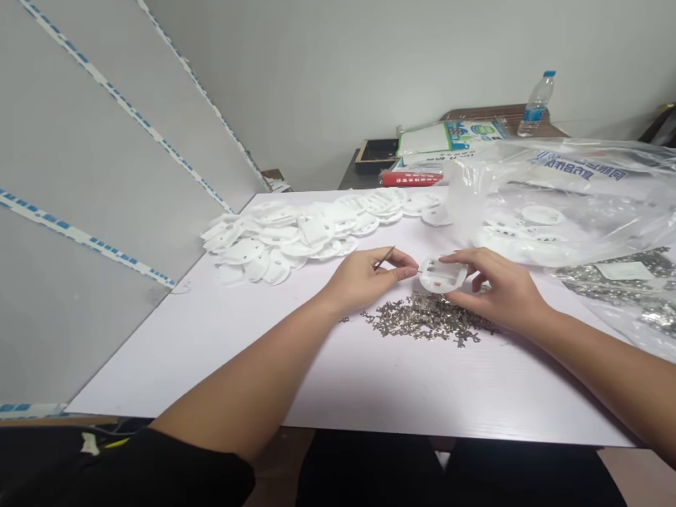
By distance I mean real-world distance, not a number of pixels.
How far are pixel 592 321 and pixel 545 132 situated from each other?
1.086 meters

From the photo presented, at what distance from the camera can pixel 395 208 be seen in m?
0.487

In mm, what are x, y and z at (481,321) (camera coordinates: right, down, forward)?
(180, 115, 300)

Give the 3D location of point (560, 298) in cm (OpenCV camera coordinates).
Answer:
(29.9, 8.0, 30.5)

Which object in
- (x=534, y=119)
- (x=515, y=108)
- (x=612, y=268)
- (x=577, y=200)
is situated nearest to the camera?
(x=612, y=268)

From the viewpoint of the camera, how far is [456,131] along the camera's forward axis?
92.8 centimetres

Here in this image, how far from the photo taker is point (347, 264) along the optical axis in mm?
303

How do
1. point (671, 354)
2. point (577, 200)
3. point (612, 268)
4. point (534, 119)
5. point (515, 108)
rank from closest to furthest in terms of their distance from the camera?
1. point (671, 354)
2. point (612, 268)
3. point (577, 200)
4. point (534, 119)
5. point (515, 108)

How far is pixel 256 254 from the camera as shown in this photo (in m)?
0.449

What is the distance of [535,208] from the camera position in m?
0.439

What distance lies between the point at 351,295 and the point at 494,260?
16.0 centimetres

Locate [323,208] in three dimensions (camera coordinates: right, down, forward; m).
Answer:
(-0.022, -0.107, 0.490)

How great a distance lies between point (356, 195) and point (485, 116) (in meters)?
0.946

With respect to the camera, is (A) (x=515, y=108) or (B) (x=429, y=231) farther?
(A) (x=515, y=108)

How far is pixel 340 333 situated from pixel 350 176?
80.9cm

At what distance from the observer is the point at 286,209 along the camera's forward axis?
47.9 centimetres

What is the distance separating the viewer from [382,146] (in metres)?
1.126

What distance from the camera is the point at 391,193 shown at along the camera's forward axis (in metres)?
0.491

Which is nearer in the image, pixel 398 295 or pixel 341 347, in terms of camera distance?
pixel 341 347

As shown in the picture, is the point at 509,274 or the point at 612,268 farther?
the point at 612,268

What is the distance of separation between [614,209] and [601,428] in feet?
1.313

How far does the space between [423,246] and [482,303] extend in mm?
198

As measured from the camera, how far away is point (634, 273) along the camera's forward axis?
30.6cm
